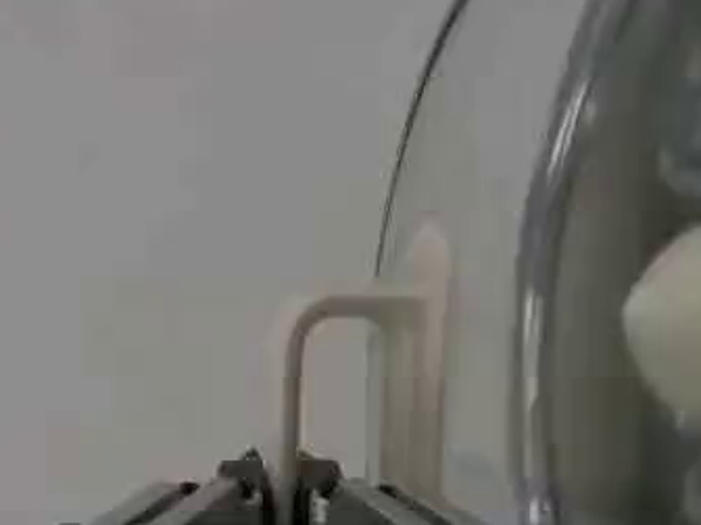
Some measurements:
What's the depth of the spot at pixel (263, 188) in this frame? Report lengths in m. 0.489 m
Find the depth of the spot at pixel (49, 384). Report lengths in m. 0.487 m
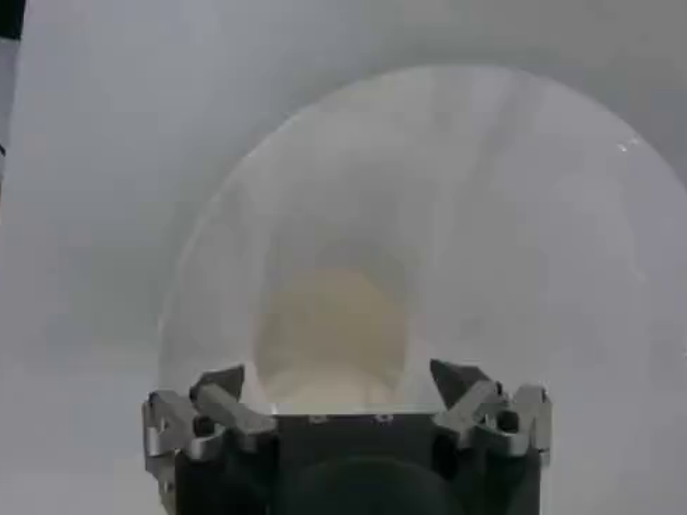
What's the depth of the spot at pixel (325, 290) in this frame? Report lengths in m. 0.238 m
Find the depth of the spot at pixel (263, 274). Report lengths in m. 0.233 m
